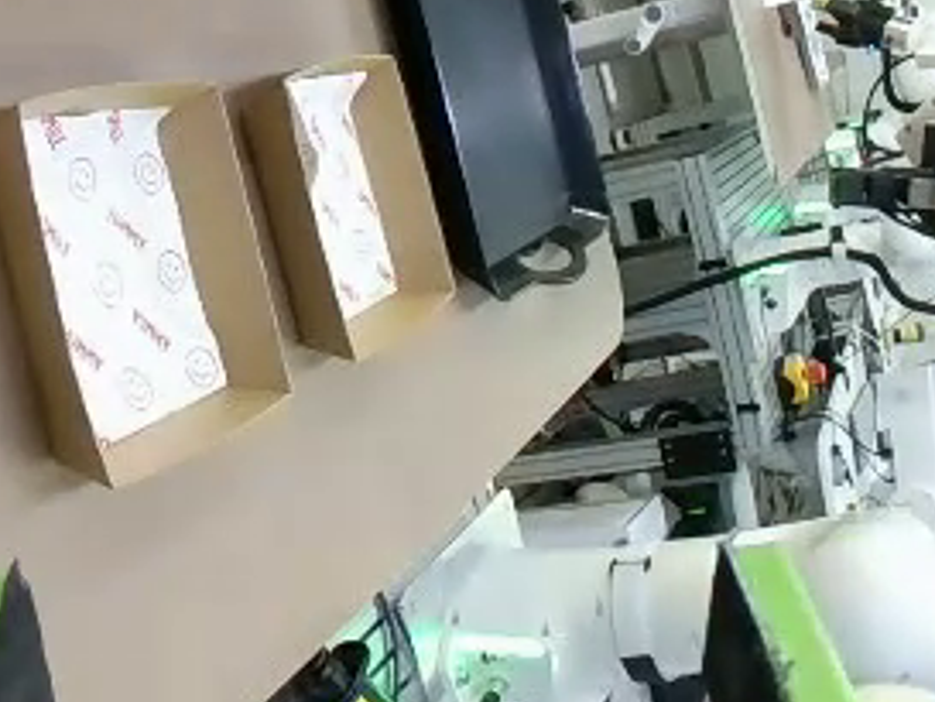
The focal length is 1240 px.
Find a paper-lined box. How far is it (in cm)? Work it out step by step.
Location: (320, 231)
Edges: (313, 66), (386, 348)
Apparent size = sqrt((386 - 313)^2 + (348 - 66)^2) = 291 px
Real size: about 15.3 cm
Depth = focal length * real size / apparent size = 1240 * 15.3 / 291 = 65.2 cm
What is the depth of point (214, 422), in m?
0.509
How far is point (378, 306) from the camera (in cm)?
67.6
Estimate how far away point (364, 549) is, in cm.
62.1
